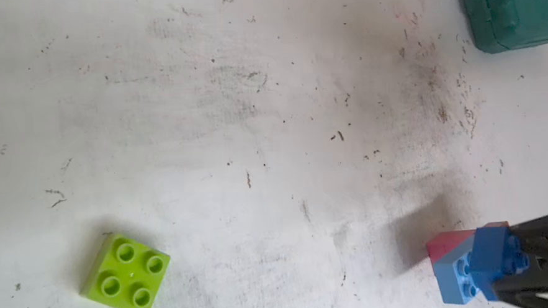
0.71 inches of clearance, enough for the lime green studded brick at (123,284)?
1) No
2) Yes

1

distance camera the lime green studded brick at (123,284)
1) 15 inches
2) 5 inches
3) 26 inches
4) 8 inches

4

